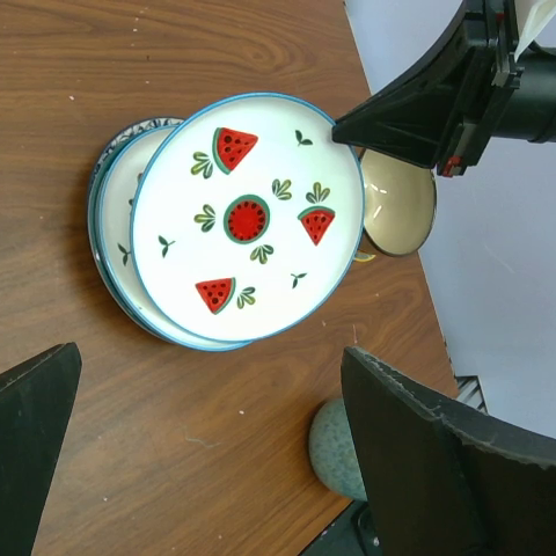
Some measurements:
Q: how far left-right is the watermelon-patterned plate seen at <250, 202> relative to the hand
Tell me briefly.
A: Should be 2.4 cm to the right.
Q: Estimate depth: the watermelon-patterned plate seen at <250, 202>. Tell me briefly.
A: Roughly 36.9 cm from the viewpoint.
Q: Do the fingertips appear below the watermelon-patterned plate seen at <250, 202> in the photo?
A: Yes.
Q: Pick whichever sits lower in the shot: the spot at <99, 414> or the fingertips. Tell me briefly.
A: In the shot, the spot at <99, 414> appears lower than the fingertips.
